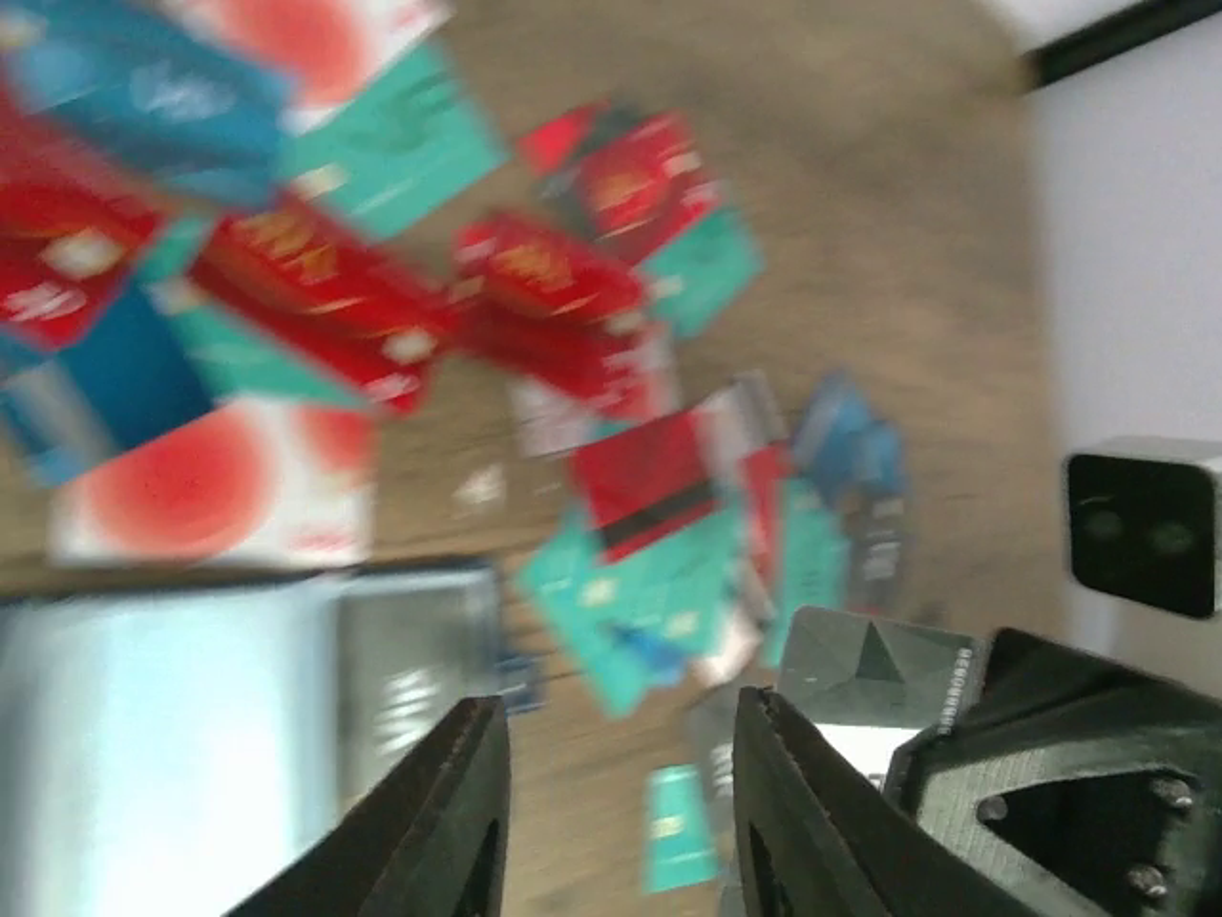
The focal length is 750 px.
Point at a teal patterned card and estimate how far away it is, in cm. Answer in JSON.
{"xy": [413, 142], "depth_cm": 28.6}
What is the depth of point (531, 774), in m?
0.299
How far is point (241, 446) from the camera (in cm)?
23.7
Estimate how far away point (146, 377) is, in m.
0.220
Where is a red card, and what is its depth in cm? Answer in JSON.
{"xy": [642, 478], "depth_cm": 34.9}
